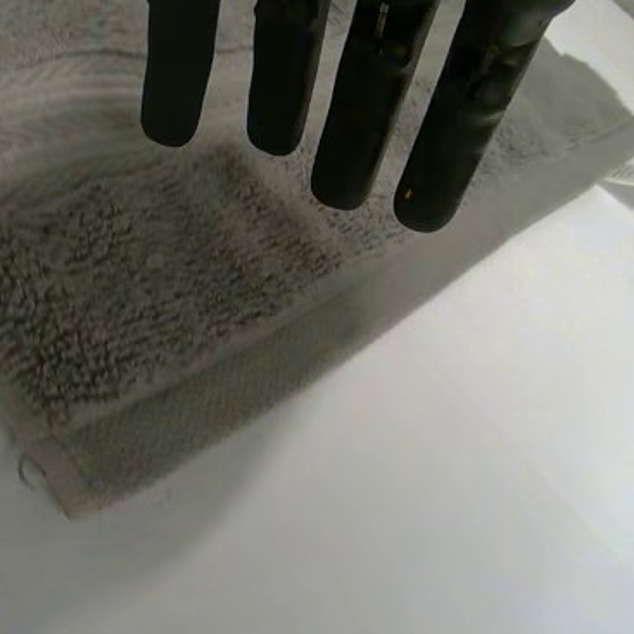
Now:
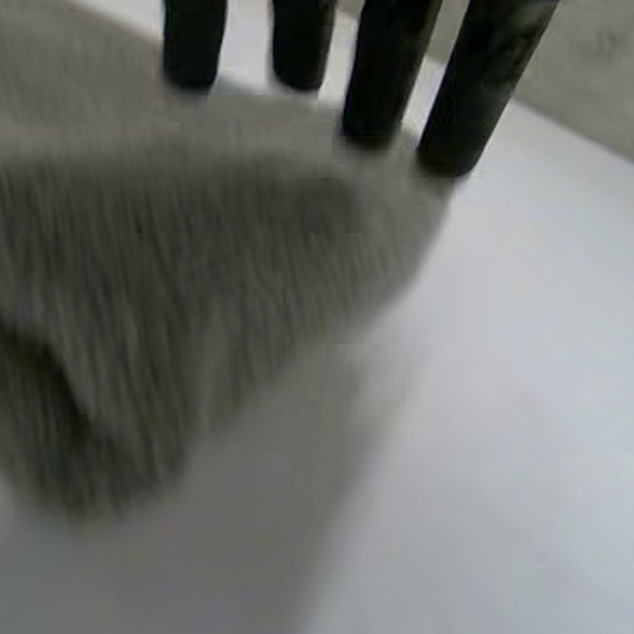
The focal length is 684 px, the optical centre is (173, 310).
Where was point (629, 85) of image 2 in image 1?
out of view
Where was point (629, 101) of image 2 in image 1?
out of view
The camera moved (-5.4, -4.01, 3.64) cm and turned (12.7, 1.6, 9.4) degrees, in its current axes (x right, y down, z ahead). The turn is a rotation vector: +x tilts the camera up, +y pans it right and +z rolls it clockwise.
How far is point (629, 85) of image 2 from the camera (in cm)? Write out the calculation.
Same point in image 1: out of view, so can't triangulate
Depth: about 56.6 cm
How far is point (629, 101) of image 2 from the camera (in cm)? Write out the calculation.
Same point in image 1: out of view, so can't triangulate
Depth: about 56.9 cm
